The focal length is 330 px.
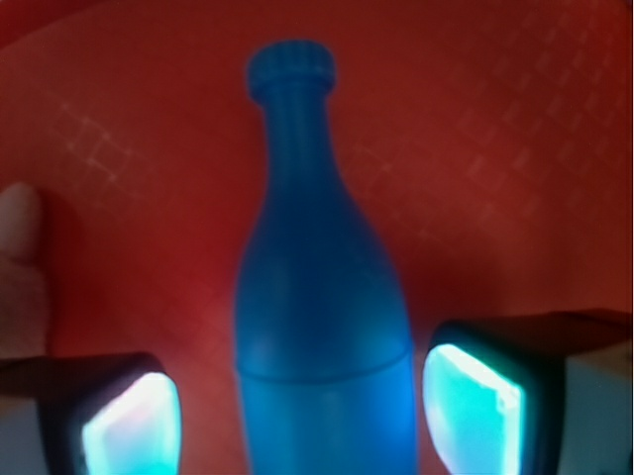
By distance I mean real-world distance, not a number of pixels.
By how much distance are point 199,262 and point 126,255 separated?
2.0cm

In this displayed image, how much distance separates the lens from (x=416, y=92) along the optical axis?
0.270 ft

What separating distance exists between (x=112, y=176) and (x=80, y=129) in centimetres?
1.7

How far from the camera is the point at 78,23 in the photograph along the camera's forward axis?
8.5 centimetres

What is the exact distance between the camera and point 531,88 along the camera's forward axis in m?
0.081

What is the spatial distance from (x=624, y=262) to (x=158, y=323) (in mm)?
130

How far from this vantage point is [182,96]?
0.085 m

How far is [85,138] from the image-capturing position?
0.086 metres

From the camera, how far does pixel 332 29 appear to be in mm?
83

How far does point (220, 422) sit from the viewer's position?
0.289 feet

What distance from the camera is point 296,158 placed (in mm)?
67

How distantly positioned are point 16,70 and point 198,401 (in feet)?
0.363

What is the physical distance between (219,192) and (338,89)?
0.041 meters

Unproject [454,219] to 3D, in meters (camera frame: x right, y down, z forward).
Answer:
(0.039, -0.006, 0.083)

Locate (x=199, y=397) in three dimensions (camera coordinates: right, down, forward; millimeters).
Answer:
(-28, 43, 88)

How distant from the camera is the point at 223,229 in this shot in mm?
86

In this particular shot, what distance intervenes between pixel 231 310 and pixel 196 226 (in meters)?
0.024

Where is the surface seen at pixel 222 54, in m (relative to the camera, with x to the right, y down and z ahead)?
(-0.021, -0.050, 0.084)
